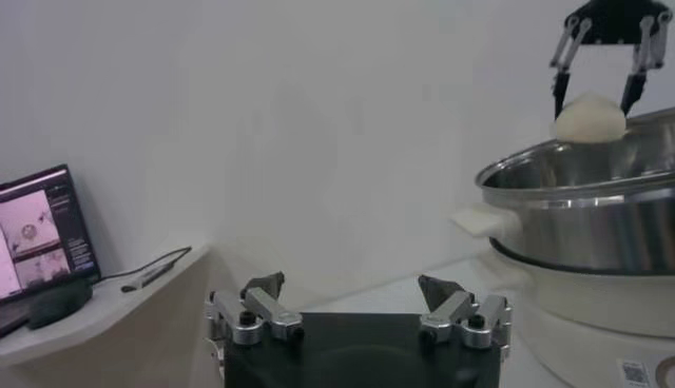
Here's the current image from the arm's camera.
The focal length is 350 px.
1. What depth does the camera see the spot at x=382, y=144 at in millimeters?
698
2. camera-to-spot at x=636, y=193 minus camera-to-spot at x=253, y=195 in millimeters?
-494
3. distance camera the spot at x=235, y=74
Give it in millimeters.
692
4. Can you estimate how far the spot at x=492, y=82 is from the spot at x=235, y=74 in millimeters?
503
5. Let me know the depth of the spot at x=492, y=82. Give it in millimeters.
666
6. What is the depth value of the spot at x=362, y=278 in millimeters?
747
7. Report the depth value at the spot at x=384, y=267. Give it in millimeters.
740
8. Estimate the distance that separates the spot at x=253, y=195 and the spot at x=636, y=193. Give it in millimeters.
626
